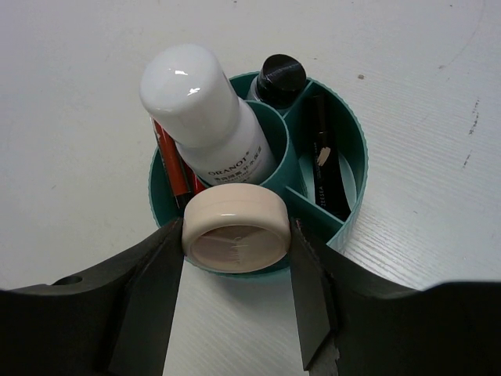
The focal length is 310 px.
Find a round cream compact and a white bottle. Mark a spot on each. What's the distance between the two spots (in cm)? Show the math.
Round cream compact: at (244, 209), depth ≈ 12.2 cm
White bottle: at (186, 93), depth ≈ 11.8 cm
Gap in the image plane ≈ 5.0 cm
Depth gap = 12.2 - 11.8 = 0.4 cm
Total distance = √(gap in the image plane² + depth gap²) = √(5.0² + 0.4²) = 5.0 cm
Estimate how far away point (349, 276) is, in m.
0.08
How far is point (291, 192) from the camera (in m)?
0.19
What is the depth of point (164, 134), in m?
0.22
